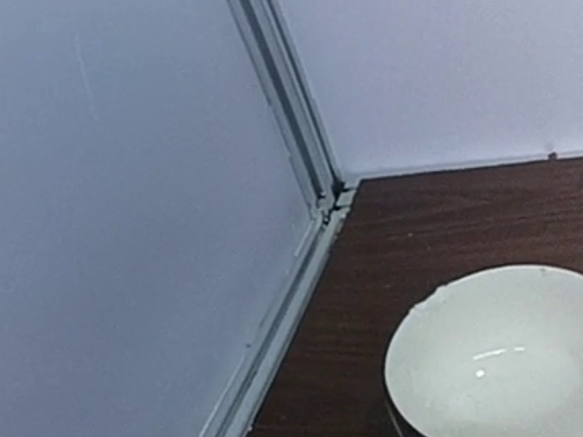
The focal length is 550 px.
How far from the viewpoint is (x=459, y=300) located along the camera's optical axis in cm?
26.5

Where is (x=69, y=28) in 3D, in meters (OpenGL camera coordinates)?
(-0.125, 0.108, -0.280)

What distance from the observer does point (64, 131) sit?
10.85 inches

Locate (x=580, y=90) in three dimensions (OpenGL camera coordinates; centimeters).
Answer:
(24.7, 10.6, -41.7)

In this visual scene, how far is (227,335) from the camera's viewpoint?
1.289ft

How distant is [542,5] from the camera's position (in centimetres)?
38.8

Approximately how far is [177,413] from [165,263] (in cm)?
9.8

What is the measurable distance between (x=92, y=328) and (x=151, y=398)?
0.212 feet

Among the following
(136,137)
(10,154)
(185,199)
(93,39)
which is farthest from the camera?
(185,199)

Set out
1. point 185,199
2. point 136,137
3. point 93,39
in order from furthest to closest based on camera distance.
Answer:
point 185,199, point 136,137, point 93,39

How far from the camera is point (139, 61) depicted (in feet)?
1.100

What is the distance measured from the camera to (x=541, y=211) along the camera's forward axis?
384 mm

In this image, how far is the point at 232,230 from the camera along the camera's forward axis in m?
0.419

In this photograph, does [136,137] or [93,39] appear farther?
[136,137]

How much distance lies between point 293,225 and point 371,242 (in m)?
0.102

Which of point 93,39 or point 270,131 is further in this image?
point 270,131

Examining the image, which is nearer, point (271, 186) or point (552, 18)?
point (552, 18)

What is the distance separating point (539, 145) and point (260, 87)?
0.256 m

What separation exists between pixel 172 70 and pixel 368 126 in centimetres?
21.1

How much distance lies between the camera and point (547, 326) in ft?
0.820

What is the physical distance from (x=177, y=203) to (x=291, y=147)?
18.2 centimetres

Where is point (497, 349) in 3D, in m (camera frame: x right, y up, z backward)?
(0.105, -0.067, -0.261)

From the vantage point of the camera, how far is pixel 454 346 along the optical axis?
0.261 m
